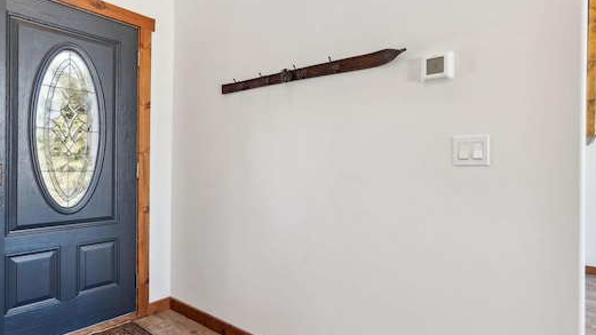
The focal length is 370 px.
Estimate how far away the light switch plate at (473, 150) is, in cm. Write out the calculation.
Endpoints: (452, 150), (489, 150)
True span ≈ 14.9 cm
Span in the image = 489 - 452 = 37 px
Distance from the camera = focal length × true span / span in the image = 370 × 14.9 / 37 = 149.0 cm
